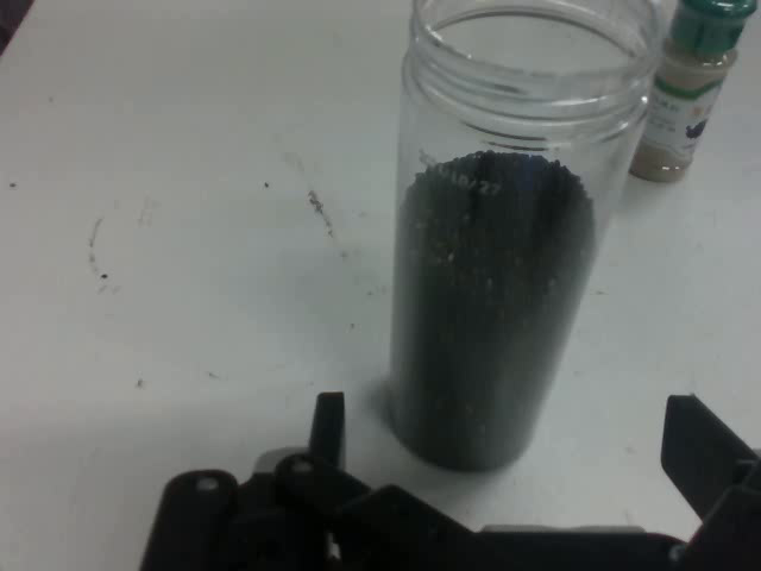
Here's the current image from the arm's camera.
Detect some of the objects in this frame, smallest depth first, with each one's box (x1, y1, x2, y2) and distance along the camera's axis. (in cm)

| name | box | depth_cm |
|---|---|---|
| clear plastic jar | [391, 0, 661, 470] | 16.4 |
| spice bottle | [630, 0, 757, 182] | 36.0 |

